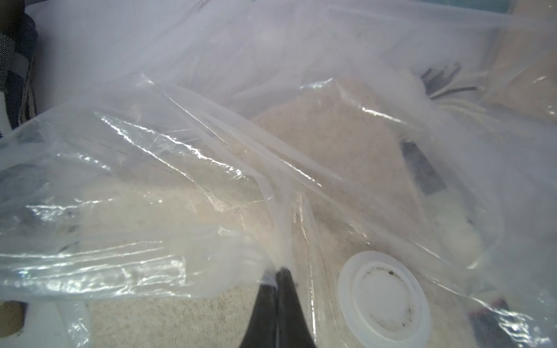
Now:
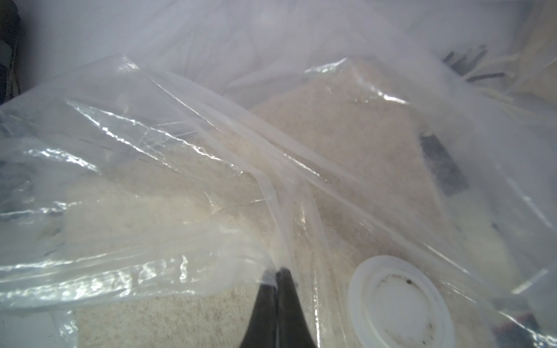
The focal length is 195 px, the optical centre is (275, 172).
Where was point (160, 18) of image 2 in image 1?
[170, 36]
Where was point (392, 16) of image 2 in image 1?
[377, 37]
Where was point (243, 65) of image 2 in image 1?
[245, 79]
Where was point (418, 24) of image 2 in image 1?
[400, 44]
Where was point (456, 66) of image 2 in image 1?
[433, 81]
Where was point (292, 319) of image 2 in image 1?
on the gripper
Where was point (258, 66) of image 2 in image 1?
[258, 80]
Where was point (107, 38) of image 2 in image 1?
[121, 54]
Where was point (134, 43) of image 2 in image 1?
[146, 58]
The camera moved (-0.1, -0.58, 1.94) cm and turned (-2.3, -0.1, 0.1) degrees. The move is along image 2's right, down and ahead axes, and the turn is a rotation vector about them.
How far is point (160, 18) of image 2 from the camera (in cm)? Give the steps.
Same point in image 1: (170, 36)
Lens distortion: small, but non-square pixels can throw off triangulation
Depth by eye ≈ 26.0 cm
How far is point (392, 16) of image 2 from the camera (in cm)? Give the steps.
Same point in image 1: (377, 37)
Lens distortion: small, but non-square pixels can throw off triangulation
Depth by eye ≈ 20.2 cm
